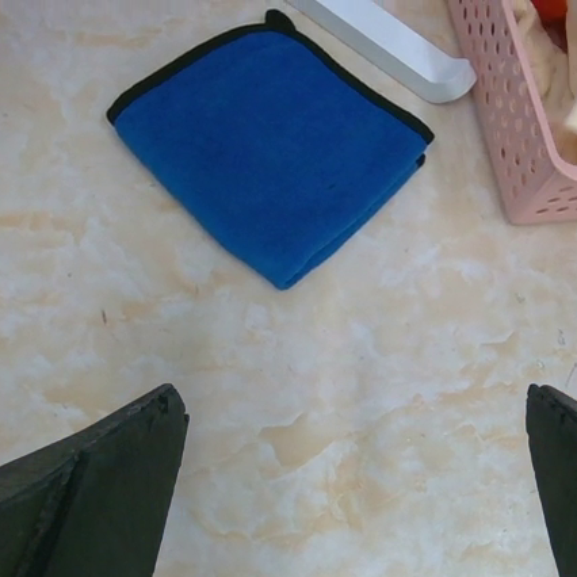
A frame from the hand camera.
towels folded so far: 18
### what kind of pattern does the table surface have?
marble-like, cream and tan

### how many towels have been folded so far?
18 towels

### Hey, is the hand aimed at the royal-blue folded cloth seen at [272, 141] to within about 50 millimetres? Return a boolean.
false

### how far is the royal-blue folded cloth seen at [272, 141] in front of gripper along the direction its pointing
252 millimetres

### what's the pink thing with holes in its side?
It's a plastic basket.

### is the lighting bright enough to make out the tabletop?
yes, bright enough

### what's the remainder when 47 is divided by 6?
The remainder is 5.

